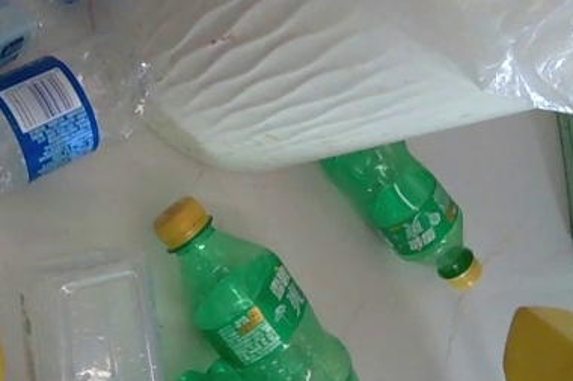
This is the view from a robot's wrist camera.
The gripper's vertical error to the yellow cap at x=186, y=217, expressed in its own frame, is 121 mm down.
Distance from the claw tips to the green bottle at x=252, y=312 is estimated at 239 mm.
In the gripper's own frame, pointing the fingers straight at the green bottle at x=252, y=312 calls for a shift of 3 mm to the right and 162 mm down.
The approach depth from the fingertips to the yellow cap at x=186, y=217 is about 206 mm.
